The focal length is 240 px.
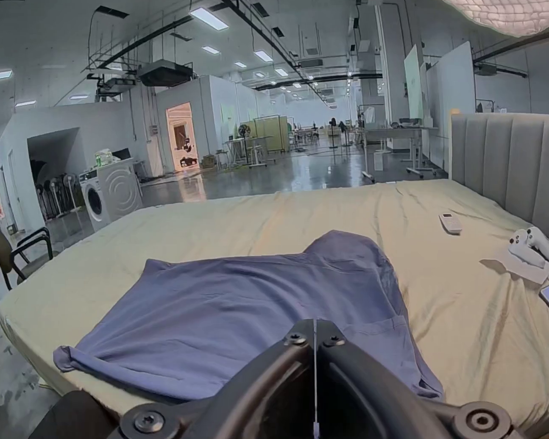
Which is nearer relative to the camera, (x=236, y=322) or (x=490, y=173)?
(x=236, y=322)

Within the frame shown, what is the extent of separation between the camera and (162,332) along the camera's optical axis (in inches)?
15.78

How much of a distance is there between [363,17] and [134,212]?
746.6 centimetres

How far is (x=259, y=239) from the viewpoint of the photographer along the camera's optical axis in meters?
0.744

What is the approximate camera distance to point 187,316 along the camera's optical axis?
0.441m

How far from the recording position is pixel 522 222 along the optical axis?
46.8 centimetres

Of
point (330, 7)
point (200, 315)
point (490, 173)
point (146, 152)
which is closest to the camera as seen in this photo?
point (200, 315)

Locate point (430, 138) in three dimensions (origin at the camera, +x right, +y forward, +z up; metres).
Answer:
(2.706, 3.495, 1.474)

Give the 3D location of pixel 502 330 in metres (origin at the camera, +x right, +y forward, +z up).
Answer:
(0.352, 0.233, -0.183)

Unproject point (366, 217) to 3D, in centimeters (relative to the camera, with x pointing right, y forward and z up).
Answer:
(30.6, 76.4, 0.8)

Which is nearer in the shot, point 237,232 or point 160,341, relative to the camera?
point 160,341

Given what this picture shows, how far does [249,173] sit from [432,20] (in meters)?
6.838

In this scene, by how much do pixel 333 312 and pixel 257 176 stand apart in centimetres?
461.0

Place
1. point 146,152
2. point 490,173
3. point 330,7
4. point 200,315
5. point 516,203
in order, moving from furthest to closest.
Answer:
point 146,152
point 330,7
point 490,173
point 516,203
point 200,315

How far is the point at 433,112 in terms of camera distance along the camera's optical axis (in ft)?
10.281

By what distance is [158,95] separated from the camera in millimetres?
6929

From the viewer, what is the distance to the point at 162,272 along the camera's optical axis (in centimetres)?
61.2

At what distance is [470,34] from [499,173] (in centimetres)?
809.2

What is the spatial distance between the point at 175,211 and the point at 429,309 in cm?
124.0

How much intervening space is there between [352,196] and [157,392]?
967mm

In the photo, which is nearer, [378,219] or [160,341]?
[160,341]

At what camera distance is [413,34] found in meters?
4.098

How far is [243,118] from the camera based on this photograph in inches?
288.18
